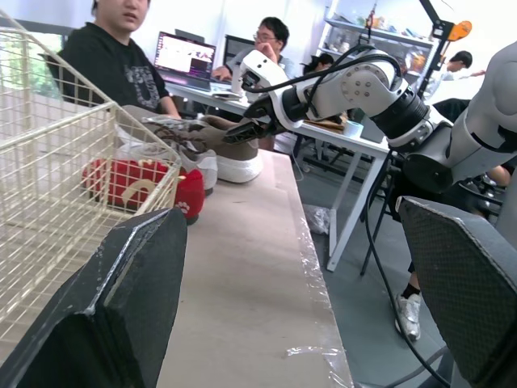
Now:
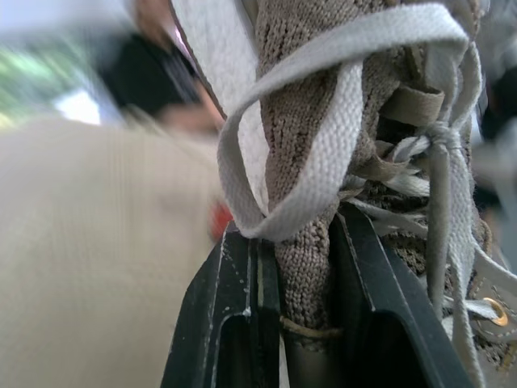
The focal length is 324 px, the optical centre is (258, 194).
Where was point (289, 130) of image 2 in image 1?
moved
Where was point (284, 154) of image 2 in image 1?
moved
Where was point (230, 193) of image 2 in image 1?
moved
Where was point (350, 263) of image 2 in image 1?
on the gripper
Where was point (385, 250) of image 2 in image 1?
on the gripper
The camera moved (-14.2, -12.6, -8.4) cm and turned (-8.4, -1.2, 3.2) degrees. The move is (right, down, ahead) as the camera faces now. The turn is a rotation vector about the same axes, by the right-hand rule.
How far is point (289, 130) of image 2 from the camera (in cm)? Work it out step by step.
Same point in image 1: it moved, so can't triangulate
Estimated depth ≈ 6.5 cm
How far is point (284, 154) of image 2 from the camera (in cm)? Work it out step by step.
Same point in image 1: it moved, so can't triangulate
Estimated depth ≈ 6.7 cm
